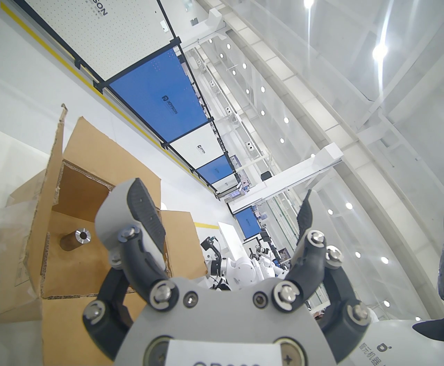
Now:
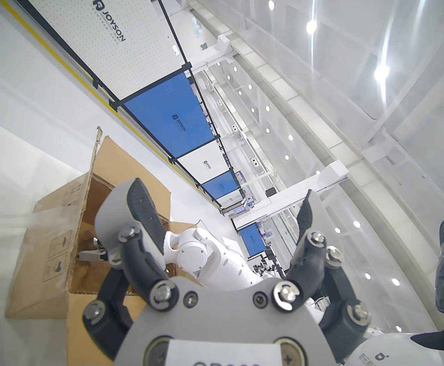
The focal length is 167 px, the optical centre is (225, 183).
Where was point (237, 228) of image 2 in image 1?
[233, 212]
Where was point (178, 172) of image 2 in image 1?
[171, 158]
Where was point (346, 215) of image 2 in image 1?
[339, 197]
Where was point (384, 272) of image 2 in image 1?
[373, 251]
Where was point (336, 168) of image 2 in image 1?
[331, 151]
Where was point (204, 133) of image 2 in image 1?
[197, 116]
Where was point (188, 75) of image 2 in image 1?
[178, 53]
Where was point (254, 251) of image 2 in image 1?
[250, 233]
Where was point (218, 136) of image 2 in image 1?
[211, 118]
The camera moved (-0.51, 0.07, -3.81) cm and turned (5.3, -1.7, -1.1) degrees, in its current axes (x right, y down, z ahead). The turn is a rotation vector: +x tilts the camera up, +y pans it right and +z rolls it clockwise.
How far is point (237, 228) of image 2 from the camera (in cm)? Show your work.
Same point in image 1: (233, 212)
Lens distortion: small
With the camera's turn undone = (233, 212) rotated by (-5.3, 1.7, 1.1) degrees = (237, 228)
Disparity in x = 237 − 237 = 0 px, too small to triangulate
Estimated depth ≈ 675.6 cm
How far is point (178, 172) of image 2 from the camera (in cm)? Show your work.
Same point in image 1: (171, 158)
Lens distortion: small
With the camera's turn undone = (171, 158) rotated by (-5.3, 1.7, 1.1) degrees = (177, 173)
Disparity in x = 177 − 178 = -1 px, too small to triangulate
Estimated depth ≈ 352.7 cm
